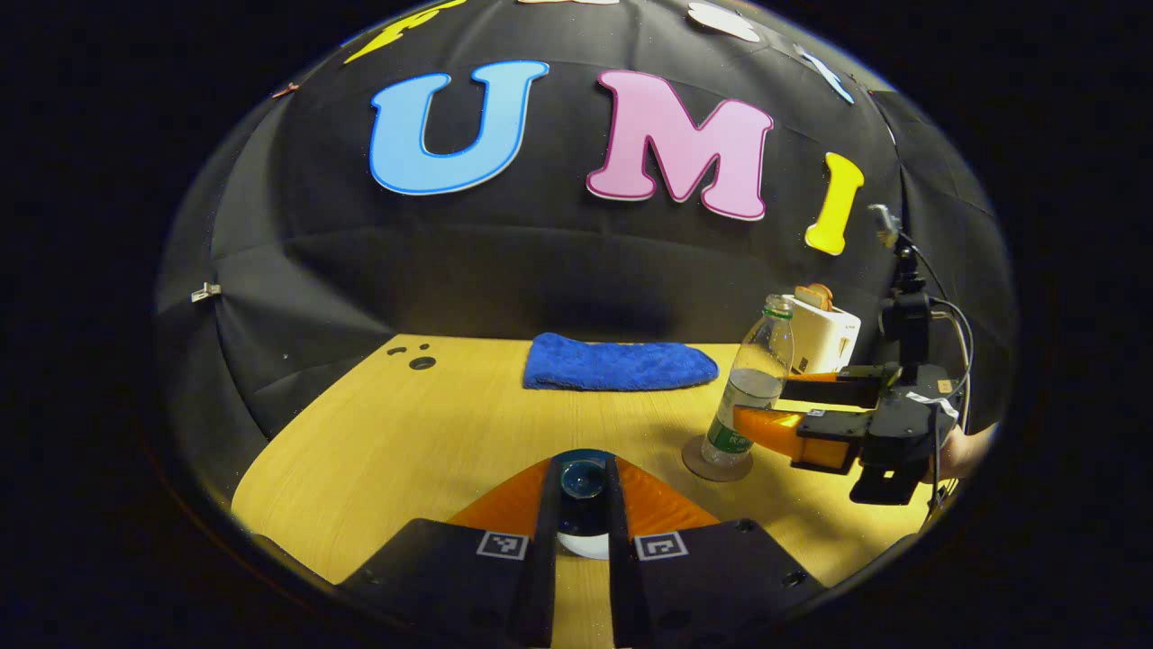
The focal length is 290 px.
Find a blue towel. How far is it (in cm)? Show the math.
Location: (570, 366)
Opposite edges: (527, 360), (716, 364)
Apparent size = sqrt((716 - 527)^2 + (364 - 360)^2) = 189 px
Real size: about 33.7 cm
Distance = focal length * real size / apparent size = 290 * 33.7 / 189 = 51.7 cm
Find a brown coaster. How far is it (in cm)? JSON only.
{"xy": [722, 474], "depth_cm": 25.6}
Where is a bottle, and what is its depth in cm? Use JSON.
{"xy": [758, 375], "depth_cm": 21.5}
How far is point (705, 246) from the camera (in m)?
0.49
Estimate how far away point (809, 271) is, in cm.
51.1
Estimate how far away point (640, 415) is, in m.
0.39
